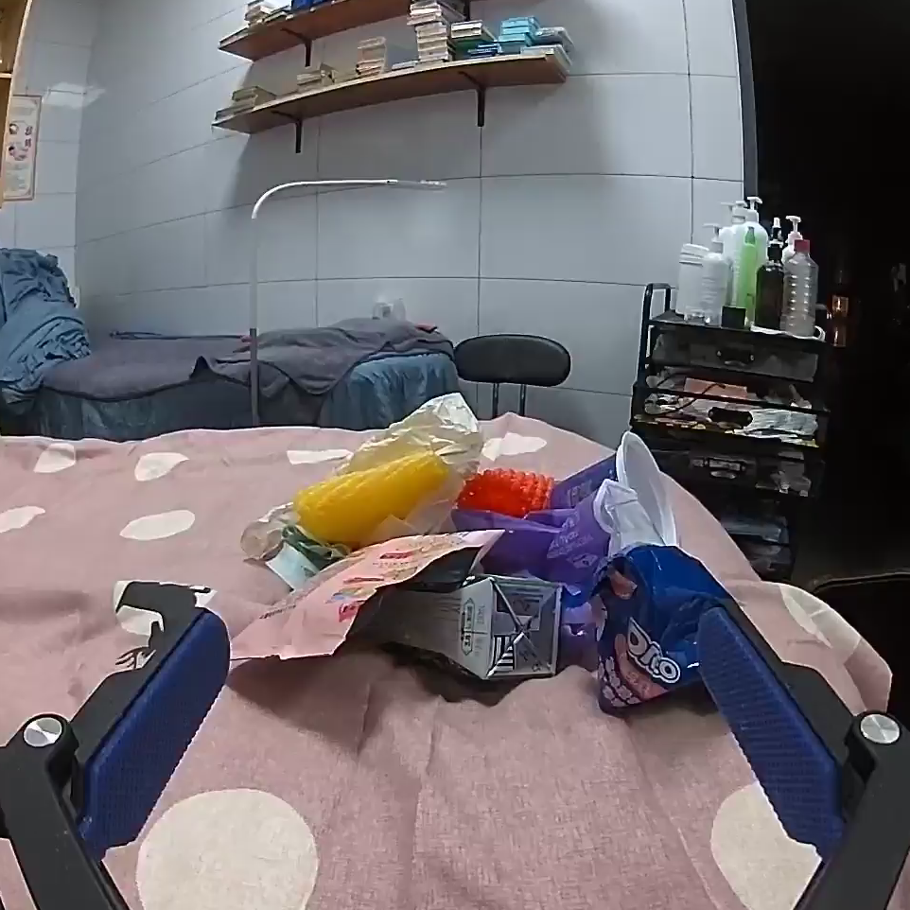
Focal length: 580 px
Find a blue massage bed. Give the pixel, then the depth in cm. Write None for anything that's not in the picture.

(136, 414), 129.1 centimeters

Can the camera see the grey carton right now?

Yep

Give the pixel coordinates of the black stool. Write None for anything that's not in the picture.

(512, 363)

